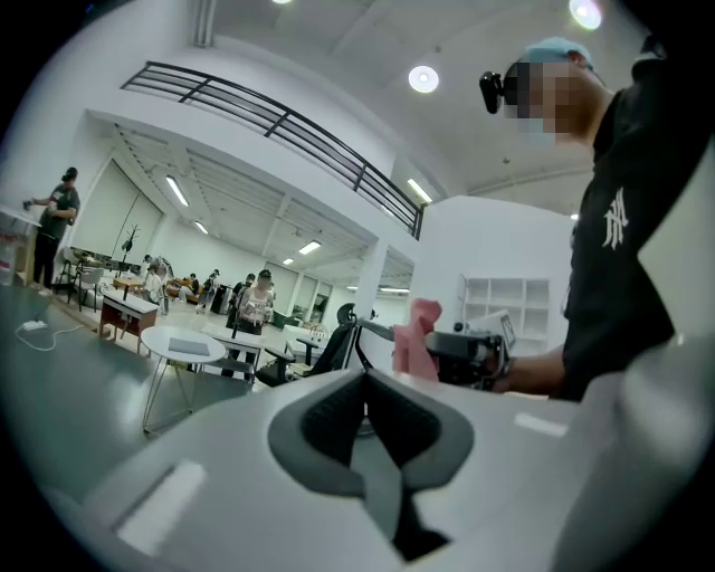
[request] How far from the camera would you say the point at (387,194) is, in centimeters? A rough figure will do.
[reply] 307
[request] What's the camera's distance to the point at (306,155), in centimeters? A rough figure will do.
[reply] 209
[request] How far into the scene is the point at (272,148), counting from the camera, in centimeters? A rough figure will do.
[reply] 162
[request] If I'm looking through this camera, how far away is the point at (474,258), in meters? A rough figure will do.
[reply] 2.16
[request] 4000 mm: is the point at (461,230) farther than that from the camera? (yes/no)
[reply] No
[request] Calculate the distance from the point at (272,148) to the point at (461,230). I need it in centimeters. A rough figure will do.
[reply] 302
